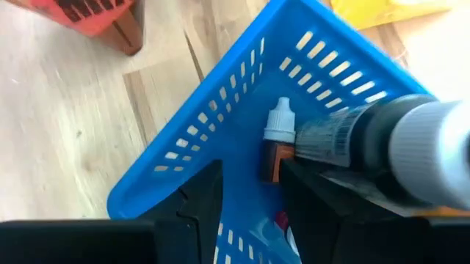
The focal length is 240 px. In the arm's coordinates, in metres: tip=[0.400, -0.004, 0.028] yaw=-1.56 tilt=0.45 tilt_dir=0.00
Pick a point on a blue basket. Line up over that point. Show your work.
Blue basket: pixel (299, 58)
Spot straight below the gripper: (250, 167)
Gap right in the image ≈ 0.023 m
Gap up in the image ≈ 0.057 m
Image right, in the arm's axes = (cos(yaw), sin(yaw)) = (cos(-1.56), sin(-1.56)) = (0.011, -1.000)
Image up, in the arm's axes = (-sin(yaw), cos(yaw)) = (1.000, 0.011)
Move = gap right × image right + gap up × image up = 0.023 × (0.011, -1.000) + 0.057 × (1.000, 0.011) = (0.057, -0.022) m
New position = tip + move = (0.400, -0.004) + (0.057, -0.022) = (0.457, -0.026) m
Length of the move = √(0.057² + (-0.022)²) = 0.061 m
Lined up to begin with (within 0.02 m)? 0.061 ≥ 0.02, so no
